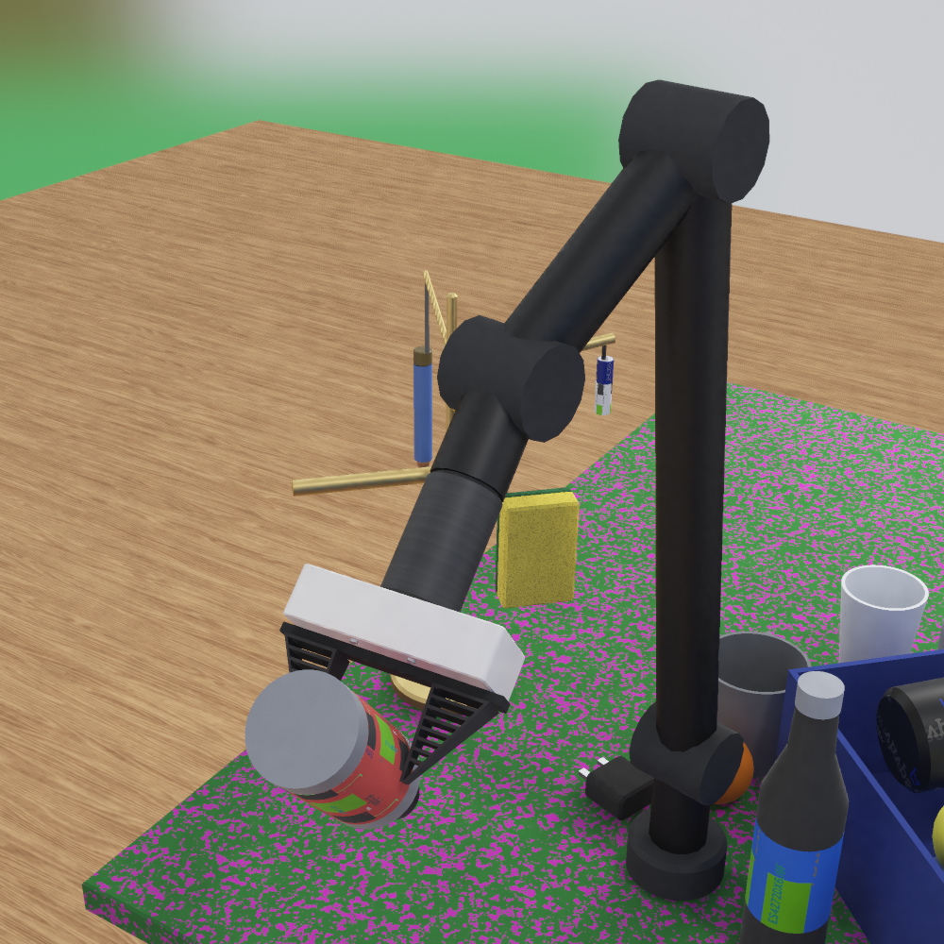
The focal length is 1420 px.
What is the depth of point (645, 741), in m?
1.04
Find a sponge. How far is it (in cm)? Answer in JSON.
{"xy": [536, 547], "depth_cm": 104.6}
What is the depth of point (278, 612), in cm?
305.7
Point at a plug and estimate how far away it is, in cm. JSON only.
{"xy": [618, 787], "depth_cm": 114.9}
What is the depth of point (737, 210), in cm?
565.7
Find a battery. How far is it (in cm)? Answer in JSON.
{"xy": [603, 385], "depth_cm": 120.9}
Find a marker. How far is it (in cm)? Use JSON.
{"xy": [423, 406], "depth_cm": 129.0}
